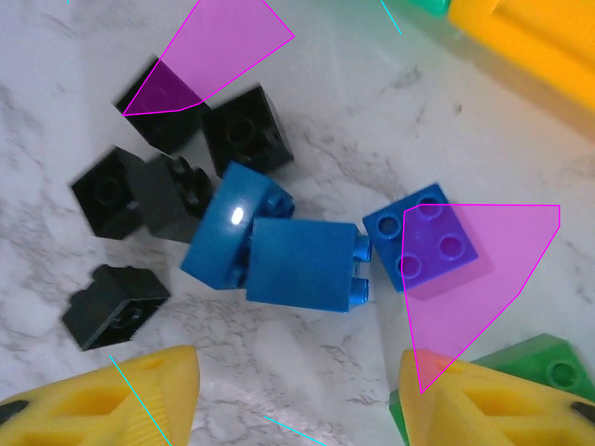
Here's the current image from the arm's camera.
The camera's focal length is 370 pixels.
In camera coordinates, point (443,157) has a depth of 15.5 cm.
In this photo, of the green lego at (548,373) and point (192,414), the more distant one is the green lego at (548,373).
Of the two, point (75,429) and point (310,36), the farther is point (310,36).
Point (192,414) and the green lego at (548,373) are 10.9 cm apart.
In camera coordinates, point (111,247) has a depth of 19.2 cm.
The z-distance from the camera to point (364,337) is 15.3 cm.
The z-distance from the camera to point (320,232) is 13.2 cm.
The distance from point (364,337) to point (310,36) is 14.5 cm.
